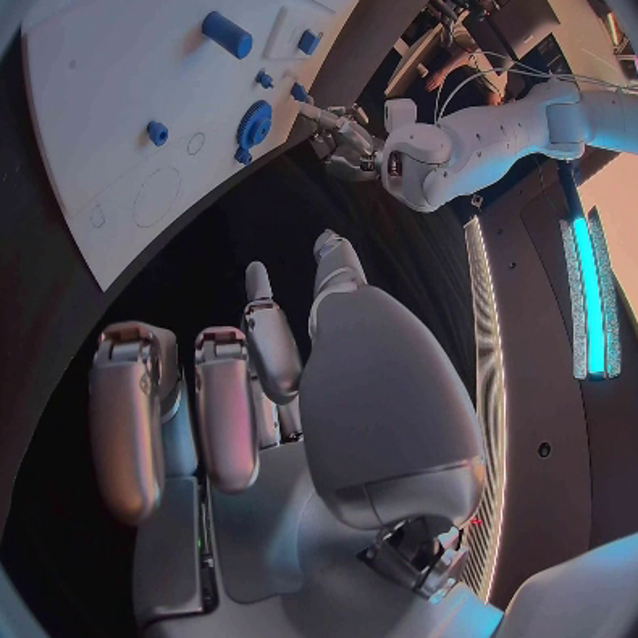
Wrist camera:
(1) What depth would a depth sensor at the camera report for point 335,199 in cm? Reply in plain English.
Solution: The photo places point 335,199 at a depth of 88.5 cm.
(2) Do you think point 246,149 or point 432,288 is closer to the camera? Reply in plain English.
Solution: Looking at point 246,149 and point 432,288, what sits nearer the lens is point 246,149.
(3) Next, the distance between point 228,134 and point 214,191. (Unit: cm) Reply in plain English.
Solution: A string stretched from point 228,134 to point 214,191 would measure 8.8 cm.
(4) Which of point 228,134 and point 483,223 is at the greater distance from the camera? Reply in plain English.
Solution: Between point 228,134 and point 483,223, the one lying at greater depth is point 483,223.
(5) whats closer to the camera point 214,191 or point 472,293
Reply in plain English.
Solution: Of point 214,191 and point 472,293, nearest the camera position is point 214,191.
(6) Straight-line distance, point 335,199 to point 432,288 in cm? Reply in plain English.
Solution: Going straight from point 335,199 to point 432,288 covers 74.8 cm.
